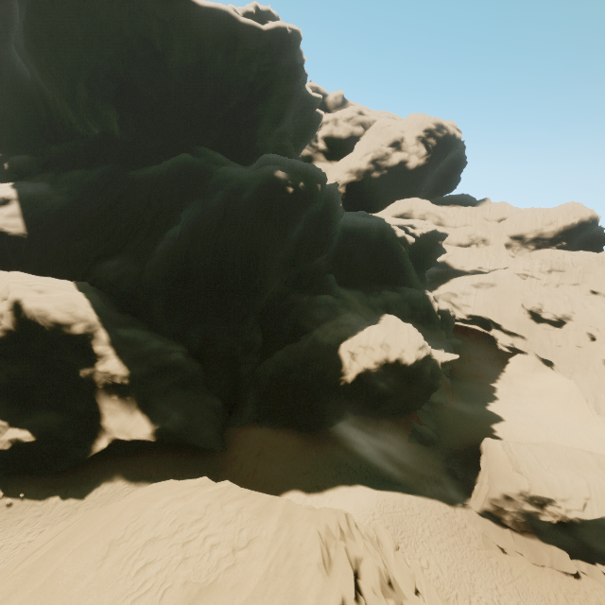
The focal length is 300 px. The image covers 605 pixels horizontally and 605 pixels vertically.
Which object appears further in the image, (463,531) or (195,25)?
(195,25)

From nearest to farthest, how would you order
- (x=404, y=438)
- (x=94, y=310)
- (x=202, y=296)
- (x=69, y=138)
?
1. (x=94, y=310)
2. (x=404, y=438)
3. (x=202, y=296)
4. (x=69, y=138)

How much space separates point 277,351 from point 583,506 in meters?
25.8

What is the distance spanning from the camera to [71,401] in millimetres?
22406

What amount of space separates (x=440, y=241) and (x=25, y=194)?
58.9m

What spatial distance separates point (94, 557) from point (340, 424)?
23.9 m

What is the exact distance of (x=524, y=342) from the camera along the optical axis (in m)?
51.2

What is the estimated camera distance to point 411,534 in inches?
776

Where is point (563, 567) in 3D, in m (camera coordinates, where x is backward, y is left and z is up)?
(-19.06, -16.47, -16.71)

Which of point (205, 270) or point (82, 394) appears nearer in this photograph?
point (82, 394)

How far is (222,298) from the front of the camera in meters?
32.8

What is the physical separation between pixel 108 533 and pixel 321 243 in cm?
3303

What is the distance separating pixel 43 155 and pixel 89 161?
624cm

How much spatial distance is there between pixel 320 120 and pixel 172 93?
121 ft

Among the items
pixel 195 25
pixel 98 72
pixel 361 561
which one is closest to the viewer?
pixel 361 561

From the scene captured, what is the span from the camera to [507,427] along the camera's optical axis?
34.4 metres

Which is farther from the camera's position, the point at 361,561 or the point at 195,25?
the point at 195,25

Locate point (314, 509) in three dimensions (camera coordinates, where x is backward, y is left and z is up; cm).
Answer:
(-1174, -46, -802)

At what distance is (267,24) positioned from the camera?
141 ft

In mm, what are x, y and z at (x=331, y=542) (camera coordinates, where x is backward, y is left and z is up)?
(-9500, -905, -7526)

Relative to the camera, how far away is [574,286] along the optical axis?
5288 cm

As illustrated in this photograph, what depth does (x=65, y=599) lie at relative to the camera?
6.59m

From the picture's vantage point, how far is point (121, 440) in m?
22.7
